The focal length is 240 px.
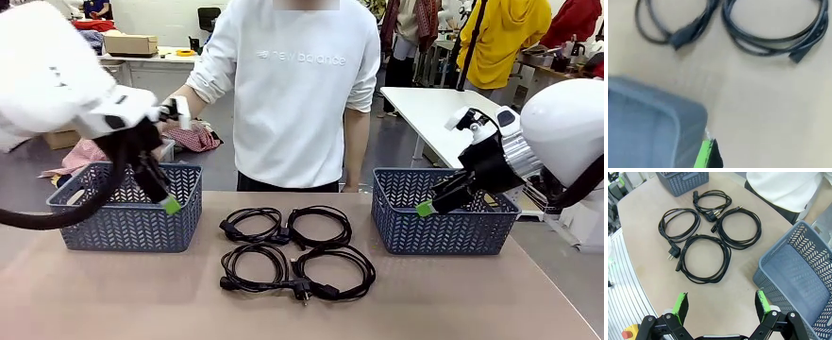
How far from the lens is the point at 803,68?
0.34 m

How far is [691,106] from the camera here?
34.3cm

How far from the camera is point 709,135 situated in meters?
0.38

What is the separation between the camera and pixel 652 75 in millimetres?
411

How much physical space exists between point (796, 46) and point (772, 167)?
0.19 meters

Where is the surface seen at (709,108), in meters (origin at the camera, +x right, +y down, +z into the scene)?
(-0.016, 0.039, 0.382)

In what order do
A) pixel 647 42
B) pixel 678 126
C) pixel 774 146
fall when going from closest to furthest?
pixel 678 126 → pixel 774 146 → pixel 647 42

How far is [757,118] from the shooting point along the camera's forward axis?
0.36m

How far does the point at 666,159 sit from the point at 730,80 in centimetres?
18.0

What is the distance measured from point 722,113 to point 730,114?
0.01 m

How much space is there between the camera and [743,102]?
0.37 metres

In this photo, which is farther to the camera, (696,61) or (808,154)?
(696,61)

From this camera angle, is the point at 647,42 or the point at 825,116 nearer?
the point at 825,116

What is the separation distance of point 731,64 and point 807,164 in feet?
0.65

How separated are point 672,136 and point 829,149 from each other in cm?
25.5

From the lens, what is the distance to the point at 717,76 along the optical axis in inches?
14.90

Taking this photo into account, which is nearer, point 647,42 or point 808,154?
point 808,154

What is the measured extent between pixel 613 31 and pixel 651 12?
0.10m

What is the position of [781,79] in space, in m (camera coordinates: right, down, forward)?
(0.092, -0.007, 0.352)

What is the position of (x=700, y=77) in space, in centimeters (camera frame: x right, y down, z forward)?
(-3.1, -1.1, 38.6)

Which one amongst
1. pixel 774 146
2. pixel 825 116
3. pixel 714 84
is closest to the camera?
pixel 825 116

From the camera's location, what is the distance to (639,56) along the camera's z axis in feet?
1.37

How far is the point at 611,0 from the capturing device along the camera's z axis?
1.435 ft
